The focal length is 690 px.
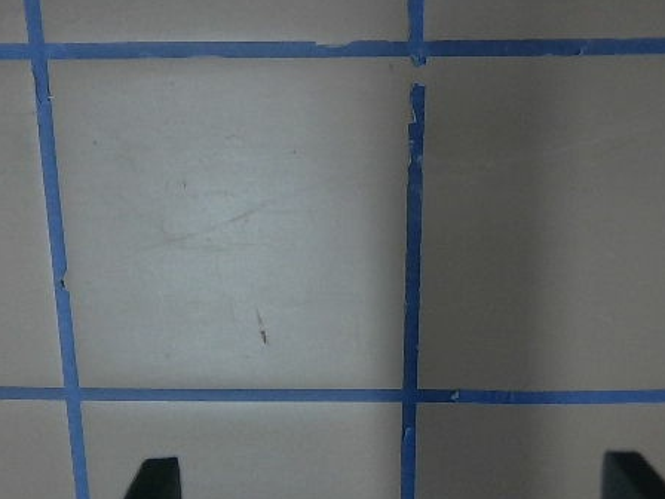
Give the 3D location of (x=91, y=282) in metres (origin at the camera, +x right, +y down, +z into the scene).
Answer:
(-0.165, 0.023, 0.474)

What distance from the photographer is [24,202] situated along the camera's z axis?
1.504 feet

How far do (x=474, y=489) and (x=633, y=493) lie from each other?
1.328ft

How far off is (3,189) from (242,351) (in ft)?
0.634

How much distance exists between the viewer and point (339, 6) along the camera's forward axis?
41.9 centimetres

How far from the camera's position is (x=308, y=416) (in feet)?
1.636

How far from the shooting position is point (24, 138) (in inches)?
17.57

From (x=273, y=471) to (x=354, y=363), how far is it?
0.104 m

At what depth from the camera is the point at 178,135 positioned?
444mm

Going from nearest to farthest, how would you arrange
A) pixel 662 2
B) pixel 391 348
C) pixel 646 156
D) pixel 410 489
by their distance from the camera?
1. pixel 662 2
2. pixel 646 156
3. pixel 391 348
4. pixel 410 489

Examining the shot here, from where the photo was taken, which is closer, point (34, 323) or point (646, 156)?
point (646, 156)

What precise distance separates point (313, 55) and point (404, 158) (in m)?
0.087

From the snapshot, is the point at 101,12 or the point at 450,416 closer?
the point at 101,12

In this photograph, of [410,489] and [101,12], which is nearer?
[101,12]

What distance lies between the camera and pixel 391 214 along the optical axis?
0.455 metres

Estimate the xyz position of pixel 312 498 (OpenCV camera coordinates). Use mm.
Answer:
(-15, 184, 517)

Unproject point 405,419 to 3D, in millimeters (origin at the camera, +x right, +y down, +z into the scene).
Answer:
(53, 121, 497)

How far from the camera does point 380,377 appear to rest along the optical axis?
489mm

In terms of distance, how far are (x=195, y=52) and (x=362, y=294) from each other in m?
0.193

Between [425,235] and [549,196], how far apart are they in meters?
0.085

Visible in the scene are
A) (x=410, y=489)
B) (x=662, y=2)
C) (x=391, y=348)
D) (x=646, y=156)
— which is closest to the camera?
(x=662, y=2)

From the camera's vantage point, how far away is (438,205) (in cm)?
45.3

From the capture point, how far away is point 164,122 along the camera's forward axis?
44.1 centimetres
